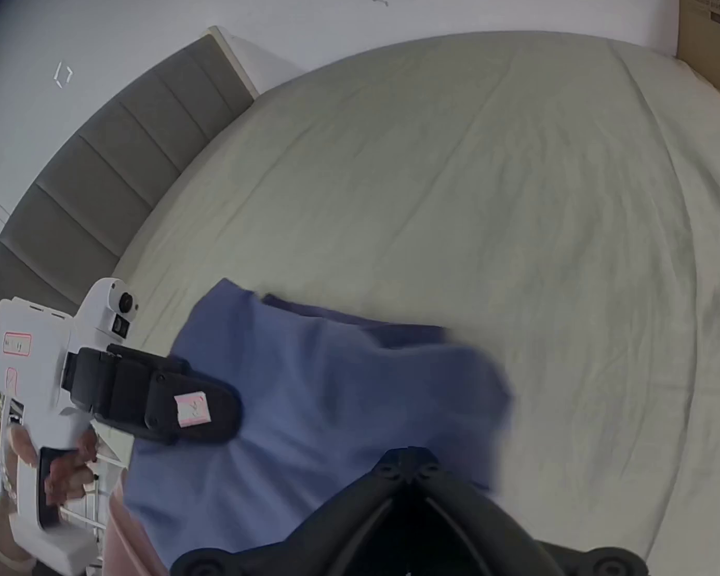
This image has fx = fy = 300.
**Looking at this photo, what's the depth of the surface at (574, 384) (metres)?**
The depth is 0.122 metres.

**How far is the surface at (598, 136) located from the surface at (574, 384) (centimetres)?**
Close to 26.9 centimetres.

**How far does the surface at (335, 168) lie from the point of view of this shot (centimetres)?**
About 33.1 centimetres from the camera.

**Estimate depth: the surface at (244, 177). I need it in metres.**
Its depth is about 0.441 metres.

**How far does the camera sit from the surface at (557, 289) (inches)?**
6.1 inches.

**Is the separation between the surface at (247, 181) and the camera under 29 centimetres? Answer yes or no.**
no

